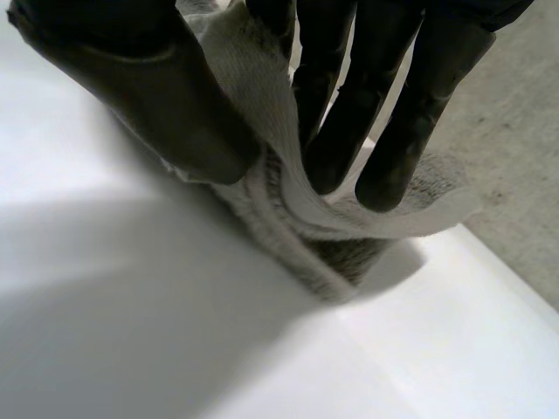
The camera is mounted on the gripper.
Operator: What depth does the camera see the point at (218, 243) at?
[1] 33.3 cm
[2] 15.7 cm
[3] 149.4 cm
[4] 70.6 cm
Robot: 2
Operator: Can you tell how much farther the camera is from the point at (460, 108) than from the point at (412, 371)?
[1] 211.7 cm
[2] 96.2 cm
[3] 43.8 cm
Robot: 3
Operator: Give me the range from the camera to the point at (503, 152).
[1] 93.5 cm
[2] 151.7 cm
[3] 57.6 cm
Robot: 3
Operator: What's the z-distance of the point at (386, 353) from the camera?
[1] 17.0 cm
[2] 39.9 cm
[3] 11.1 cm
[4] 26.0 cm
Robot: 1
Operator: What's the depth of the point at (58, 216) in this frame?
[1] 12.3 cm
[2] 109.8 cm
[3] 25.5 cm
[4] 52.9 cm
Robot: 1
Operator: Camera-to-point at (391, 351) range?
[1] 40.4 cm
[2] 61.8 cm
[3] 26.5 cm
[4] 17.3 cm
Robot: 4
Operator: Find the distance between the point at (218, 243) and the point at (58, 216).
[1] 6.4 cm
[2] 3.3 cm
Robot: 1
